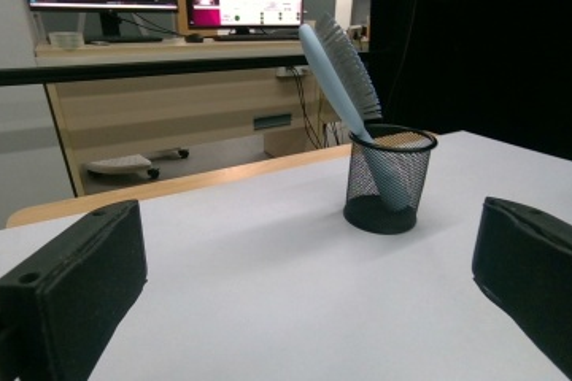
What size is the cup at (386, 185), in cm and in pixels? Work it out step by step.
Actual size ~ 12.2 cm
Edge pixels: (380, 232), (395, 126)
Size in pixels = sqrt((395 - 380)**2 + (232 - 126)**2) = 107 px
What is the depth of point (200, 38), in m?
1.479
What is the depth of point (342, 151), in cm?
66.4
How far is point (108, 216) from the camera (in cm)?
8.0
